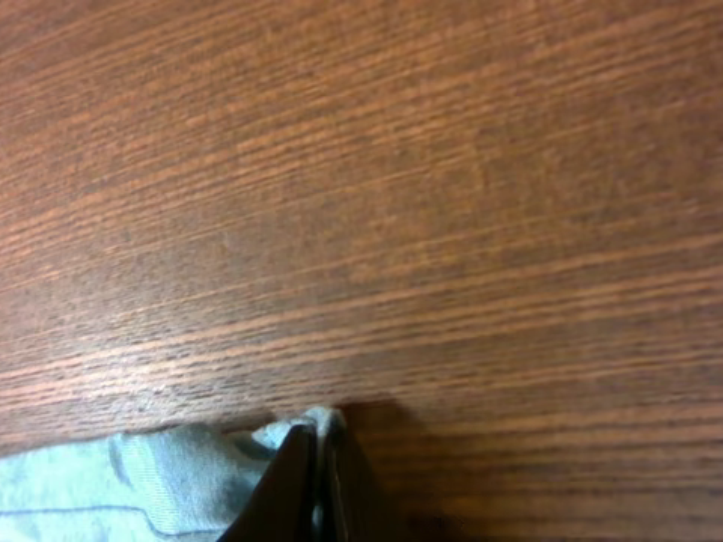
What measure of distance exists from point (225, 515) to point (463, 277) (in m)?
0.07

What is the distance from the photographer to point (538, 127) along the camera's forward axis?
0.326ft

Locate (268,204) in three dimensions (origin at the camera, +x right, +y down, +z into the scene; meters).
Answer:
(-0.022, -0.016, 0.113)

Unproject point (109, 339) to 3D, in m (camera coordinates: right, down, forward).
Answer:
(-0.064, 0.017, 0.118)

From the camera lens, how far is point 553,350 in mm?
92

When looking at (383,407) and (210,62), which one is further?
(210,62)

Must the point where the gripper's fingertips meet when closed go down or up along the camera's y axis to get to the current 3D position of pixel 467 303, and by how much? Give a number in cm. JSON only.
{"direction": "up", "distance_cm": 2.8}

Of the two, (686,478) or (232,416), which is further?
(232,416)

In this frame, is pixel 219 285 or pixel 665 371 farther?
pixel 219 285

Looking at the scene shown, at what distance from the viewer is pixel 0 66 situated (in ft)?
0.48

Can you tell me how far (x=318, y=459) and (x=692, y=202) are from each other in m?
0.08

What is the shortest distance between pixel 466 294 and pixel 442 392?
20mm

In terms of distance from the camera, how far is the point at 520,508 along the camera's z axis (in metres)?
0.09

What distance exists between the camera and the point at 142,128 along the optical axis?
0.13 m

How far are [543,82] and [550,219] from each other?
28 millimetres

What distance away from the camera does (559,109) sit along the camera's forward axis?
0.325 ft

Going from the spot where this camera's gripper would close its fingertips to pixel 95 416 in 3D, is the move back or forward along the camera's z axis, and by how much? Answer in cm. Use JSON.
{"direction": "forward", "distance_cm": 2.1}

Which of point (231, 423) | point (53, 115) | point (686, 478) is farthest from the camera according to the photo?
point (53, 115)

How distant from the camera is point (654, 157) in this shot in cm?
9.3

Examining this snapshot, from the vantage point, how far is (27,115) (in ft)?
0.46

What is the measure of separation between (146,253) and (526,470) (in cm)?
9.7

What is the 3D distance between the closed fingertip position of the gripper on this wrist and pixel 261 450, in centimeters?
1.6

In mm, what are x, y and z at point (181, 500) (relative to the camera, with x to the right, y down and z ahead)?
(-39, 50, 103)

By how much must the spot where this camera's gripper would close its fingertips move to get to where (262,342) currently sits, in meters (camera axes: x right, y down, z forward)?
(-0.014, -0.019, 0.013)

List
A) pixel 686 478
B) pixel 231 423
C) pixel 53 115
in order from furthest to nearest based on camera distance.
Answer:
pixel 53 115 > pixel 231 423 > pixel 686 478

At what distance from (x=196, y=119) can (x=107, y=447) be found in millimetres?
85

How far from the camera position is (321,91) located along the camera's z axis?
114 mm
